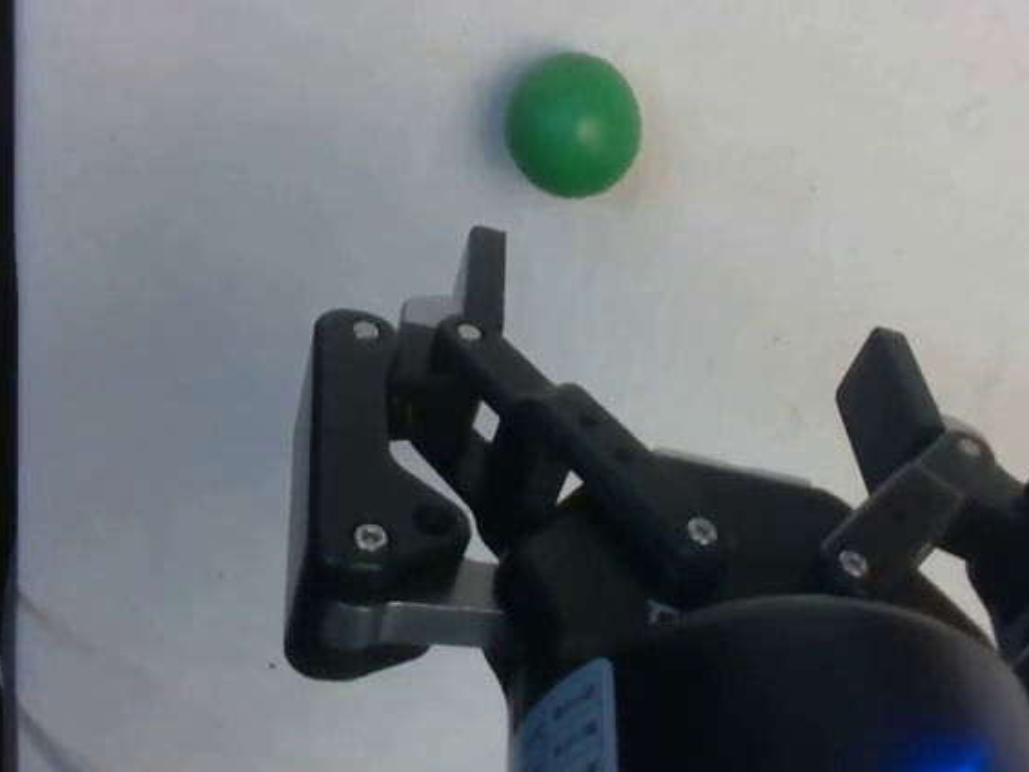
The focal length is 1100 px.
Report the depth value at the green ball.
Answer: 33.6 cm
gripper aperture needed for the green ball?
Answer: 4.1 cm
